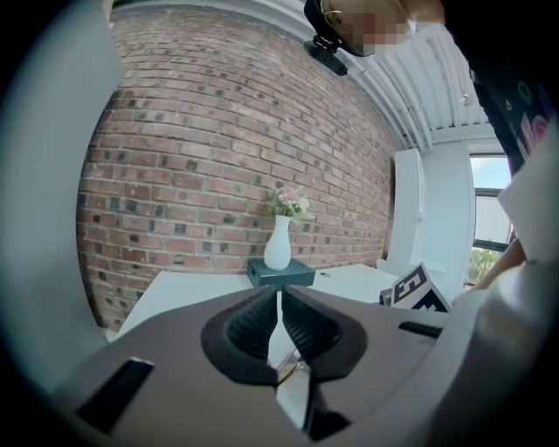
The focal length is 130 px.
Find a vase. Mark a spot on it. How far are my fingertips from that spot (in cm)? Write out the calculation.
Where the fingertips would meet: pixel (288, 282), depth ≈ 11.0 cm
Vase: pixel (278, 249), depth ≈ 48.4 cm
Ahead = object depth − fingertip depth = 48.4 − 11.0 = 37.4 cm
Right of the fingertips ≈ -1.4 cm
Down from the fingertips ≈ 5.0 cm
Distance = √(ahead² + right² + down²) = √(37.4² + (-1.4)² + 5.0²) = 37.8 cm
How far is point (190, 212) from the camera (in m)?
0.438
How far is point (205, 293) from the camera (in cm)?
35.6
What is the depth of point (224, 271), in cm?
51.2
